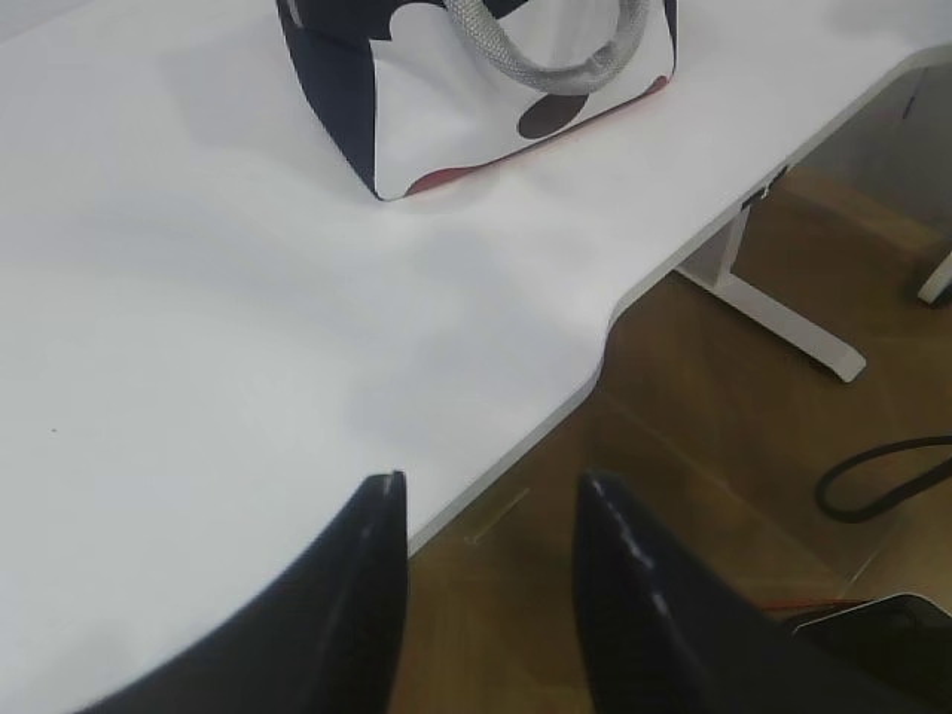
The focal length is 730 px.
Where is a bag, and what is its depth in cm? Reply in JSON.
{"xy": [427, 89], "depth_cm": 40.1}
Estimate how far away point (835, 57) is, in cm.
52.1
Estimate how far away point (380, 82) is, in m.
0.403
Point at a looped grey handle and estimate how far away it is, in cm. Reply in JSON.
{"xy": [521, 70], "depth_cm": 34.7}
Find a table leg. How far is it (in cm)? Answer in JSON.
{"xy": [708, 267], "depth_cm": 132.1}
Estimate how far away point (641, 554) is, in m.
0.090
